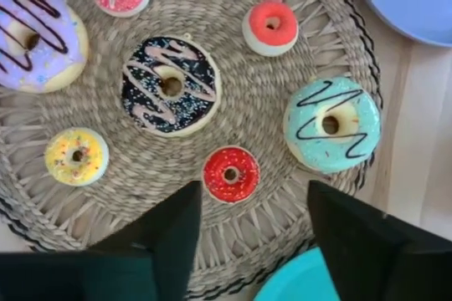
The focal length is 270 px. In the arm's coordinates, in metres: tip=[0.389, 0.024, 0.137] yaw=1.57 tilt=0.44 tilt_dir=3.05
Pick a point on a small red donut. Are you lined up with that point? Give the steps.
Small red donut: at (231, 172)
Going straight down, the gripper lands at: (240, 182)
Offset right in the image ≈ -0.008 m
Offset up in the image ≈ 0.008 m
Image right, in the arm's axes = (cos(yaw), sin(yaw)) = (cos(1.57), sin(1.57)) = (0.001, 1.000)
Image up, in the arm's axes = (-sin(yaw), cos(yaw)) = (-1.000, 0.001)
Move = offset right * image right + offset up * image up = -0.008 * (0.001, 1.000) + 0.008 * (-1.000, 0.001) = (-0.008, -0.008) m
New position = tip + move = (0.389, 0.024) + (-0.008, -0.008) = (0.381, 0.016) m
Distance to move = sqrt((-0.008)^2 + (-0.008)^2) = 0.011 m
Lined up (within 0.02 m)? 0.011 < 0.02, so yes
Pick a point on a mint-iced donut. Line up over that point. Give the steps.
Mint-iced donut: at (331, 115)
Going straight down, the gripper lands at: (240, 182)
Offset right in the image ≈ 0.082 m
Offset up in the image ≈ 0.059 m
Image right, in the arm's axes = (cos(yaw), sin(yaw)) = (cos(1.57), sin(1.57)) = (0.001, 1.000)
Image up, in the arm's axes = (-sin(yaw), cos(yaw)) = (-1.000, 0.001)
Move = offset right * image right + offset up * image up = 0.082 * (0.001, 1.000) + 0.059 * (-1.000, 0.001) = (-0.059, 0.082) m
New position = tip + move = (0.389, 0.024) + (-0.059, 0.082) = (0.330, 0.106) m
Distance to move = sqrt((-0.059)^2 + 0.082^2) = 0.101 m
Already lined up (within 0.02 m)? 0.101 >= 0.02, so no
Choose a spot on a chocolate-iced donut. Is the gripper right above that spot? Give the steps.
Chocolate-iced donut: at (172, 83)
Going straight down, the gripper lands at: (240, 182)
Offset right in the image ≈ -0.059 m
Offset up in the image ≈ 0.083 m
Image right, in the arm's axes = (cos(yaw), sin(yaw)) = (cos(1.57), sin(1.57)) = (0.001, 1.000)
Image up, in the arm's axes = (-sin(yaw), cos(yaw)) = (-1.000, 0.001)
Move = offset right * image right + offset up * image up = -0.059 * (0.001, 1.000) + 0.083 * (-1.000, 0.001) = (-0.083, -0.059) m
New position = tip + move = (0.389, 0.024) + (-0.083, -0.059) = (0.306, -0.035) m
Distance to move = sqrt((-0.083)^2 + (-0.059)^2) = 0.102 m
Lined up (within 0.02 m)? 0.102 >= 0.02, so no
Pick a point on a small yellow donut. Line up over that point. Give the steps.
Small yellow donut: at (77, 154)
Going straight down, the gripper lands at: (240, 182)
Offset right in the image ≈ -0.138 m
Offset up in the image ≈ 0.023 m
Image right, in the arm's axes = (cos(yaw), sin(yaw)) = (cos(1.57), sin(1.57)) = (0.001, 1.000)
Image up, in the arm's axes = (-sin(yaw), cos(yaw)) = (-1.000, 0.001)
Move = offset right * image right + offset up * image up = -0.138 * (0.001, 1.000) + 0.023 * (-1.000, 0.001) = (-0.023, -0.138) m
New position = tip + move = (0.389, 0.024) + (-0.023, -0.138) = (0.366, -0.114) m
Distance to move = sqrt((-0.023)^2 + (-0.138)^2) = 0.140 m
Already lined up (within 0.02 m)? 0.140 >= 0.02, so no
